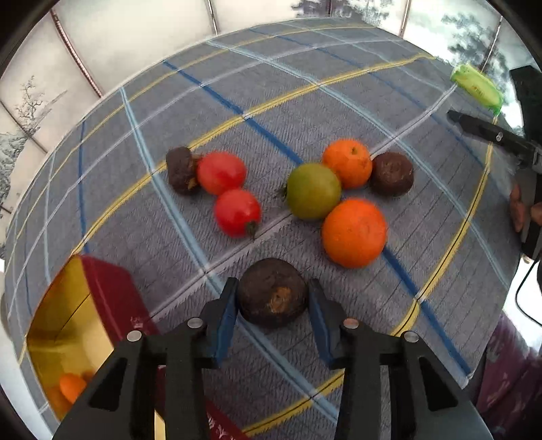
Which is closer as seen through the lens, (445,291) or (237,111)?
(445,291)

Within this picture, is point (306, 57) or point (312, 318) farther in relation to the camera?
point (306, 57)

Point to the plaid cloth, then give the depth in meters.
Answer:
(338,101), 0.188 meters

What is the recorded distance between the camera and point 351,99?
0.623 feet

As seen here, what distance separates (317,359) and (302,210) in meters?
0.095

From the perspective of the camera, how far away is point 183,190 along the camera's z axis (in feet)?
0.446

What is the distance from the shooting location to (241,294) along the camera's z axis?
10.6 cm

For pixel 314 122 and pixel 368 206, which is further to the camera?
pixel 314 122

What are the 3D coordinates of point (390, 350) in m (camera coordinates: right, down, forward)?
(0.047, 0.048, 0.062)

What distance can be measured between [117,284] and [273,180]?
0.138 meters

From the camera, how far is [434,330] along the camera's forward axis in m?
0.105

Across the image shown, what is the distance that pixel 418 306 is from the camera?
0.114 m

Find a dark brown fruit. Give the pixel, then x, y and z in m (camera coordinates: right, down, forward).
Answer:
(272,296), at (0.001, 0.034, 0.102)

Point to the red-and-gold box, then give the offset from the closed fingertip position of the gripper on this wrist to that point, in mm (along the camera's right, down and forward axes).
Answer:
[111, 304], offset (-96, 11, -39)

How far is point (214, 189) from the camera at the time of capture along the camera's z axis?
0.133 m

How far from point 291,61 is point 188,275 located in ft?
0.999

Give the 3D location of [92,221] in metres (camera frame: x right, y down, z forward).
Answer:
(-0.186, -0.007, 0.157)

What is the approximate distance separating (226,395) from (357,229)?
5.29 inches

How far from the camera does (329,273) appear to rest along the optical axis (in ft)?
0.422

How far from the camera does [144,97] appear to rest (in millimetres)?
230
